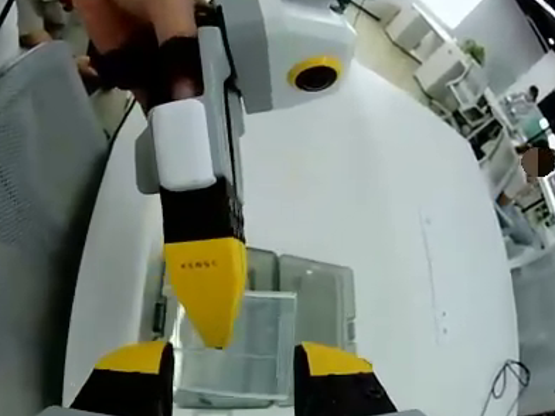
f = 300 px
> how far between the point at <324, 105> and the point at <380, 106>
I need it in centimetres.
Measured point to point, the point at <324, 105> and the point at <380, 106> are 22.4 centimetres apart.
> For the log: distance between the point at <394, 81> and the point at <26, 183> (centimetres)?
As the crow flies, the point at <394, 81> to the point at <26, 183> is 346.3 centimetres.
> ok so the point at <324, 105> and the point at <299, 280>, which one is further away from the camera in this shot
Comparing the point at <299, 280> and the point at <324, 105>, the more distant object is the point at <324, 105>.
> Quick one: depth of the point at <394, 81> (centimetres)?
The point at <394, 81> lies at roughly 296.4 centimetres from the camera.
> So how much further back is the point at <466, 137> than the point at <306, 405>, then (centimetres)?
Measured from the camera, the point at <466, 137> sits behind the point at <306, 405> by 288.4 centimetres.
> What's the distance from my viewpoint to the point at <26, 183> (centimetres)?
The range from the camera to the point at <26, 183> is 18.6 centimetres.
